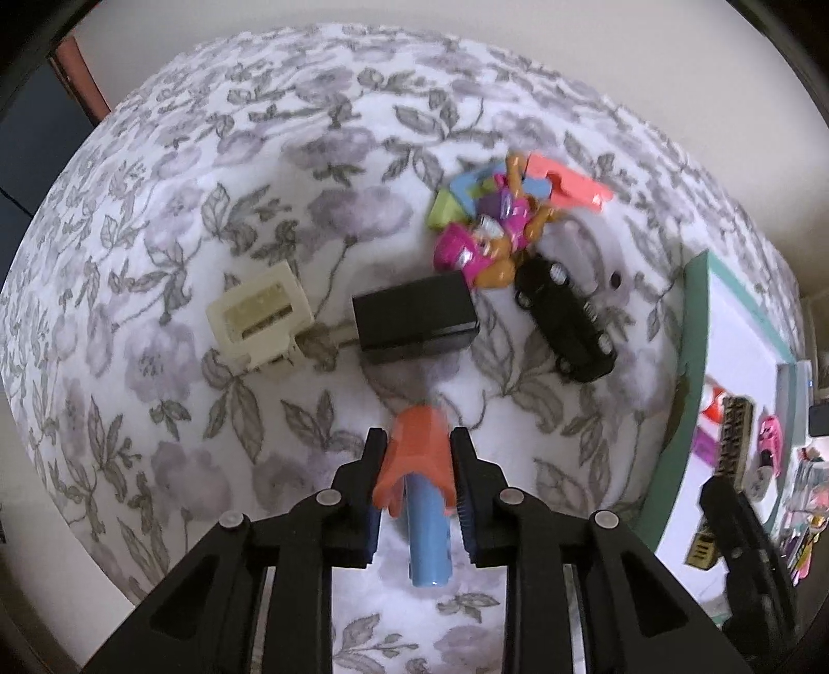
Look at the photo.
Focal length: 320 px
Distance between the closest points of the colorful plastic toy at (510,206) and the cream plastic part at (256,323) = 10.0 centimeters
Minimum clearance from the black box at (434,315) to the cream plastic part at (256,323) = 2.4 centimeters
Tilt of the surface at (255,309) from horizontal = 71°
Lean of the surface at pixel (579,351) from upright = 13°
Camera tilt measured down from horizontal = 75°
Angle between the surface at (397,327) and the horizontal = 4°
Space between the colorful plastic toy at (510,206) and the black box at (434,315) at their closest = 4.1 centimeters
